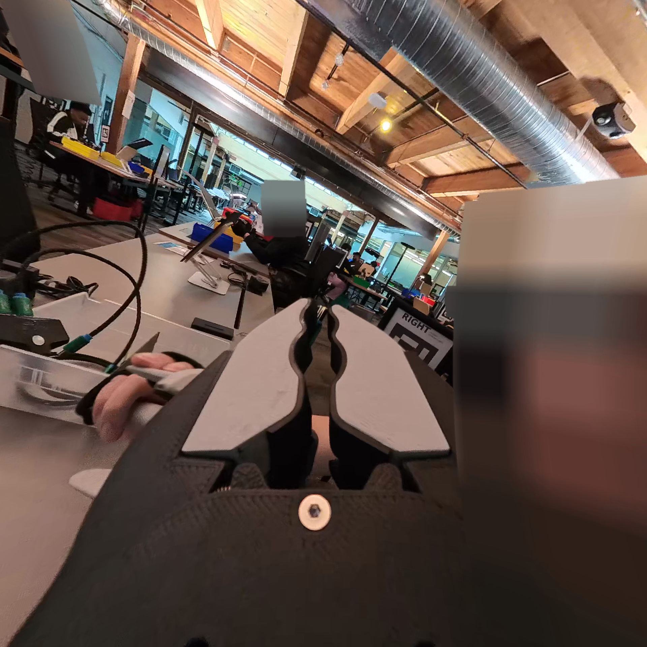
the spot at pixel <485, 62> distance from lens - 195.2 centimetres
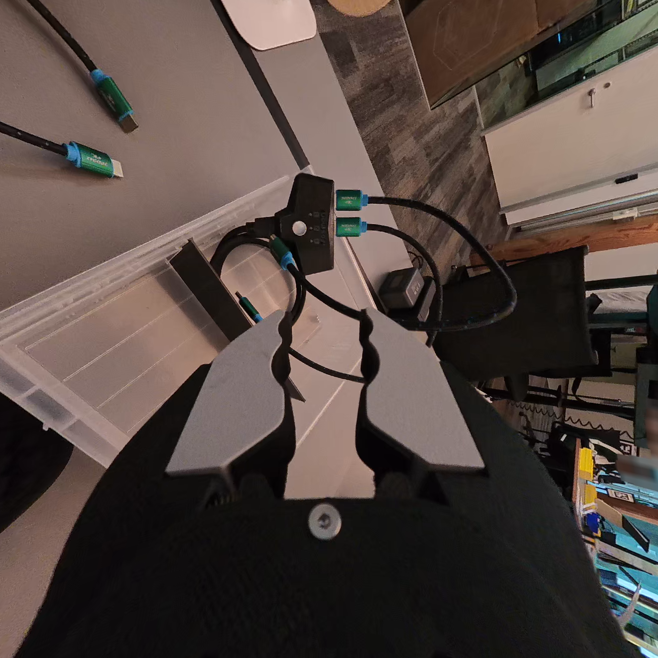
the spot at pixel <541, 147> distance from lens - 297.6 centimetres
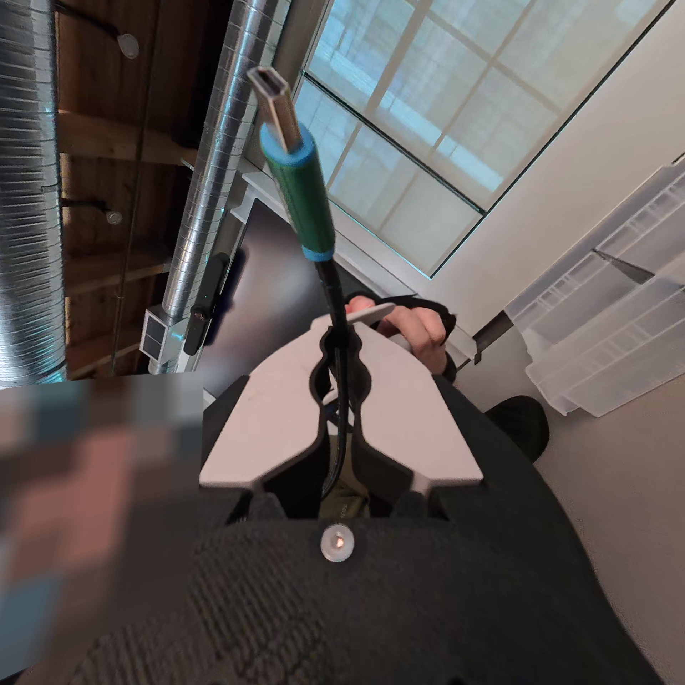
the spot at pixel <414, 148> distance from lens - 247.9 centimetres
